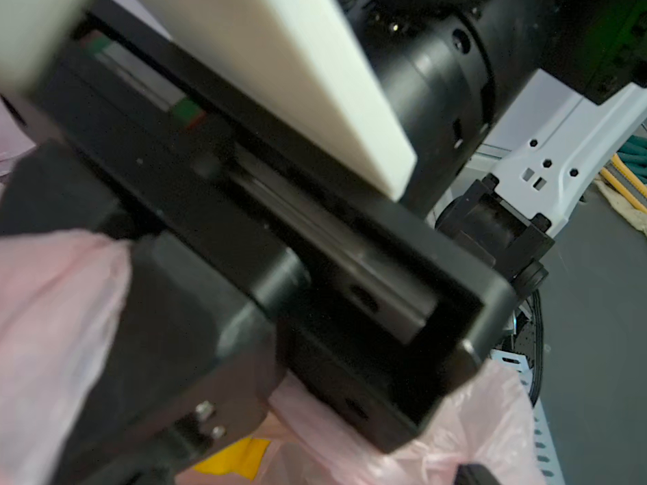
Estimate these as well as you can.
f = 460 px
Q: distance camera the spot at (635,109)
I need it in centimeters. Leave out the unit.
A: 30.4
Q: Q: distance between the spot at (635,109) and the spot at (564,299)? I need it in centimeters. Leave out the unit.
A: 28.2
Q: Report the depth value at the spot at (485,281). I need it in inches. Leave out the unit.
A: 2.7
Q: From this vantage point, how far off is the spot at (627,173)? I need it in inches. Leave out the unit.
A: 27.7
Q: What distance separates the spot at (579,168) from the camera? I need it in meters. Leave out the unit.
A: 0.312
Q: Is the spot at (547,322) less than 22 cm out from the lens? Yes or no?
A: no
